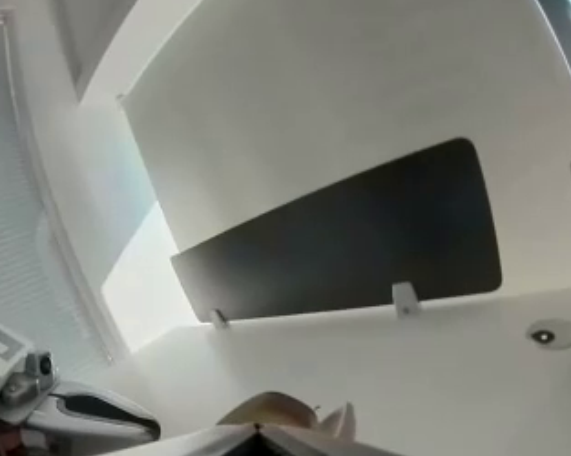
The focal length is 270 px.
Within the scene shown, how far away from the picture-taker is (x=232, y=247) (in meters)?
0.648

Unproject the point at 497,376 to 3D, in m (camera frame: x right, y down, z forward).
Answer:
(0.241, 0.152, 0.238)

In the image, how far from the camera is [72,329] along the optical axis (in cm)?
70.1

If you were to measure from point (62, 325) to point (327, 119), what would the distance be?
3.212 feet

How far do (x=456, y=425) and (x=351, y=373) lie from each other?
0.560ft

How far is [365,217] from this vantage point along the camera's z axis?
1.526 ft

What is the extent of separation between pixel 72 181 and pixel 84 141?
7.06 inches

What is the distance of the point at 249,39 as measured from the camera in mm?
701

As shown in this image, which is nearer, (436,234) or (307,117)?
(436,234)

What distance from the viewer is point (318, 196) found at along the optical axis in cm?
50.2

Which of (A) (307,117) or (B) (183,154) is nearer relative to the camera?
(A) (307,117)

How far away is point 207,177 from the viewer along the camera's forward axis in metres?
0.882

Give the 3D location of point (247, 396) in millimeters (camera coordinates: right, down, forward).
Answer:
(-58, 265, 379)

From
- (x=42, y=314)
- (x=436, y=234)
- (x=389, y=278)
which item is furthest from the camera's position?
(x=42, y=314)

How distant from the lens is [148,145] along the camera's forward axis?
0.999 m

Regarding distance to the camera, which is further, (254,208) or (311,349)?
(254,208)

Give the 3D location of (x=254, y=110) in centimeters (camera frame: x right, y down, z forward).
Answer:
(-8.0, -32.2, 74.3)

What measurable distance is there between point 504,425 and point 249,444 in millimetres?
254

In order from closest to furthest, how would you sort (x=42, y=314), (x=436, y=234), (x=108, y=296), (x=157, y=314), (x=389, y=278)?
1. (x=436, y=234)
2. (x=389, y=278)
3. (x=42, y=314)
4. (x=108, y=296)
5. (x=157, y=314)

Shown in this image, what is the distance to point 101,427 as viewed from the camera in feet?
0.490

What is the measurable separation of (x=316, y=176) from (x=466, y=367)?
0.530 metres

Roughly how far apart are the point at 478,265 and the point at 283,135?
1.753 feet

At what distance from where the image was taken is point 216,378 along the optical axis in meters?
0.467
